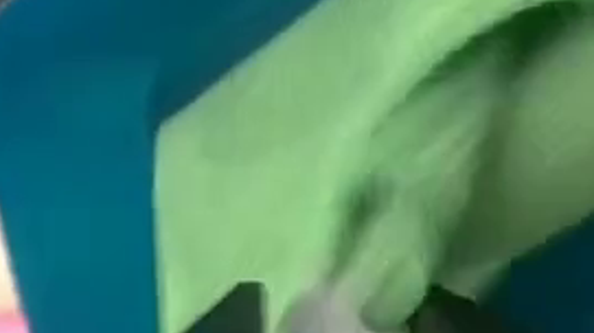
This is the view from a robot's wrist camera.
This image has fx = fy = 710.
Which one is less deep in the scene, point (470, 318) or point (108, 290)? Closer: point (470, 318)
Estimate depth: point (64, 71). Approximately 0.222 m.
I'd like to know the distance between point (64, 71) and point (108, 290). Roughly 0.070 m in a straight line.
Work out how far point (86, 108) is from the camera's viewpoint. Around 0.230 m.
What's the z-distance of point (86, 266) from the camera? Around 0.208 m.
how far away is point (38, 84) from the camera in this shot About 0.219 m from the camera.
